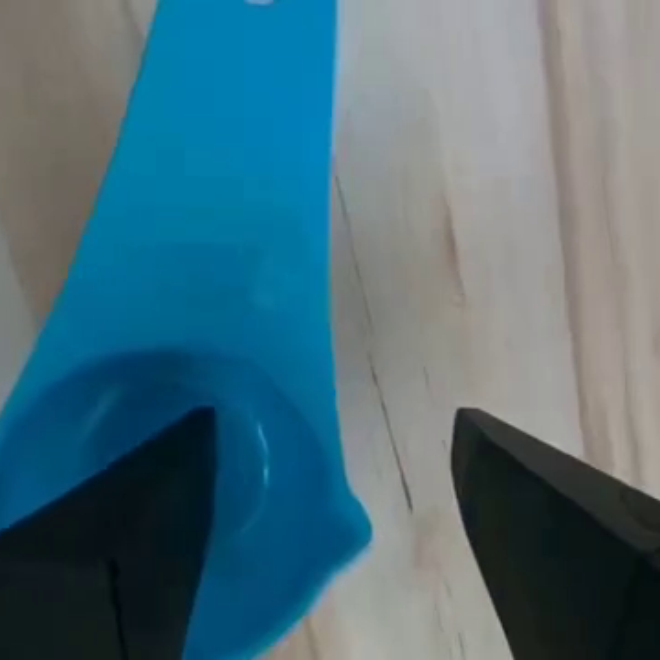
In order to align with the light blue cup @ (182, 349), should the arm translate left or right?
left

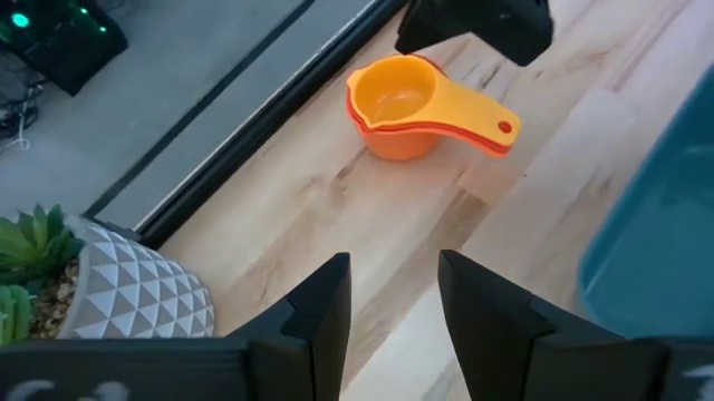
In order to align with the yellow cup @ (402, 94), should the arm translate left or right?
right

